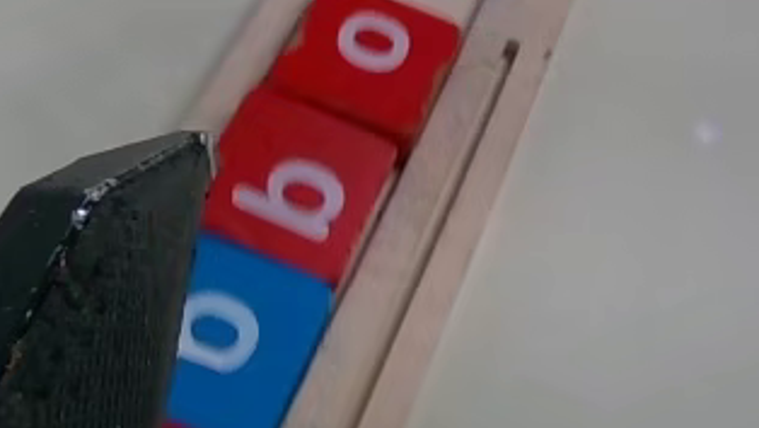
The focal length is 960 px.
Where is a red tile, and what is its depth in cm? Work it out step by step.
Position in the image: (368, 56)
Edge pixels: (300, 27), (439, 90)
Size in the image = √((439 − 300)² + (90 − 27)²) = 153 px
Real size ≈ 3.1 cm
Depth = focal length × real size / size in the image = 960 × 3.1 / 153 = 19.5 cm
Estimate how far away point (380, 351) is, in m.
0.17
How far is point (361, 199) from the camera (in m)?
0.18
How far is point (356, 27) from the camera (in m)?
0.20
